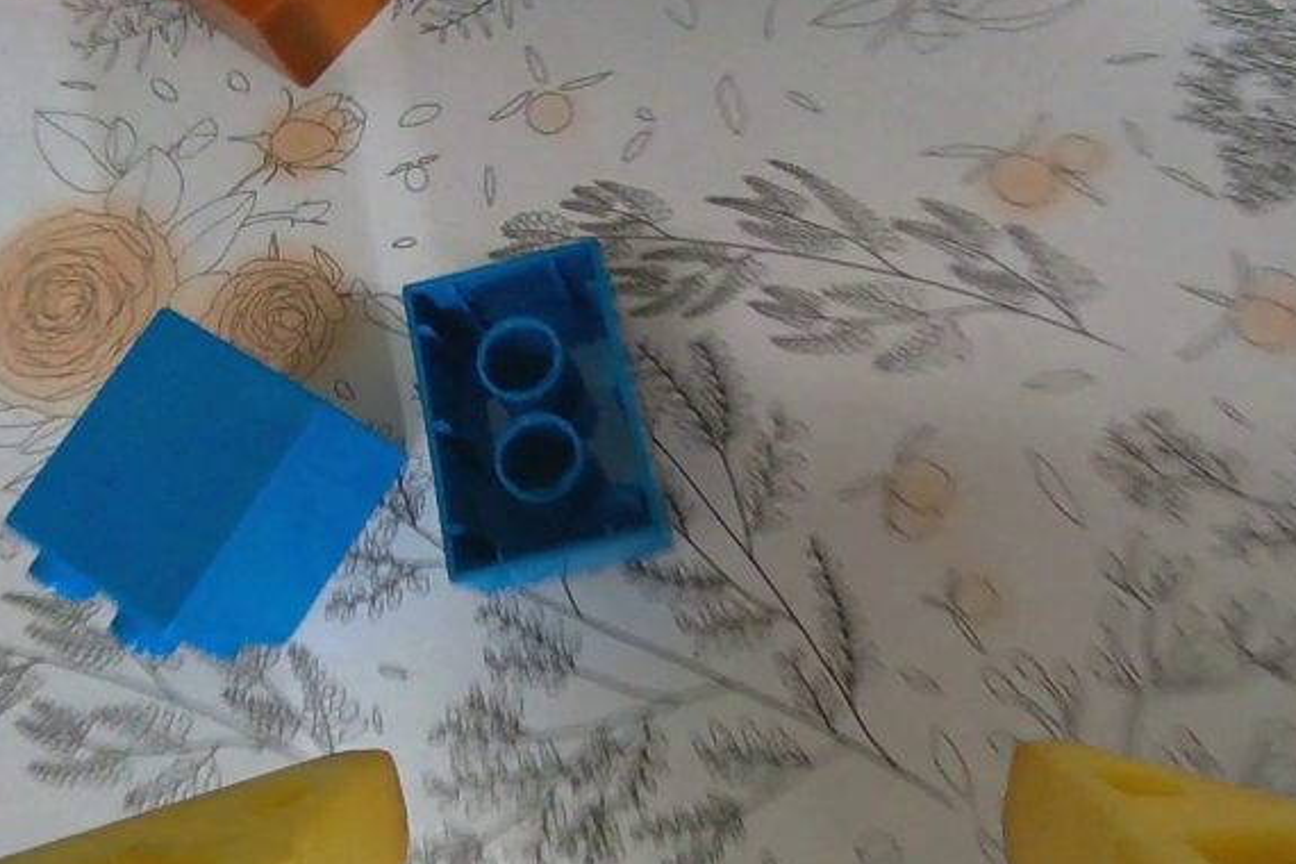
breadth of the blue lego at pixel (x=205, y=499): 1.7 inches.
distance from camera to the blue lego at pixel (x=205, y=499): 4.8 inches.
